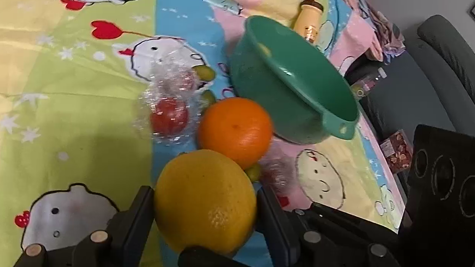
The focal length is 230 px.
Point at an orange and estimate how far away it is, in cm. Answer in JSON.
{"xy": [235, 127], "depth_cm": 18.6}
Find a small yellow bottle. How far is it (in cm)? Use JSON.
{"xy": [309, 16], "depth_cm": 50.7}
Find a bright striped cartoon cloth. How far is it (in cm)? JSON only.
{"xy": [17, 97], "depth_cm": 14.0}
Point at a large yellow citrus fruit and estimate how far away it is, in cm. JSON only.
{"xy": [204, 202], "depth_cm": 9.5}
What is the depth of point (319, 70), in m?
0.366
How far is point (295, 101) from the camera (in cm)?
22.8
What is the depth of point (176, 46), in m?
0.287
